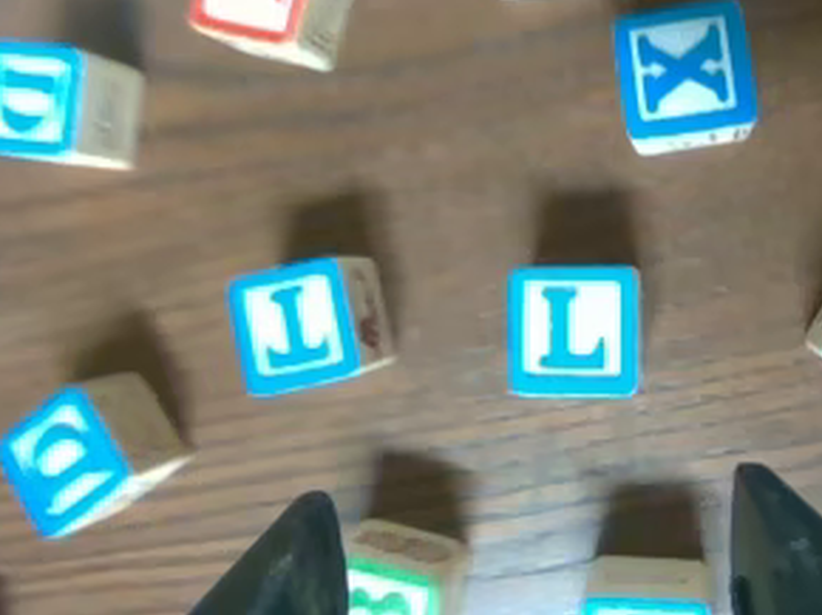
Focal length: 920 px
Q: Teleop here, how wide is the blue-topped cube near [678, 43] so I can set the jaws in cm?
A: approx. 3.1 cm
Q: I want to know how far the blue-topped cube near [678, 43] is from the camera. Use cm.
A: approx. 21.6 cm
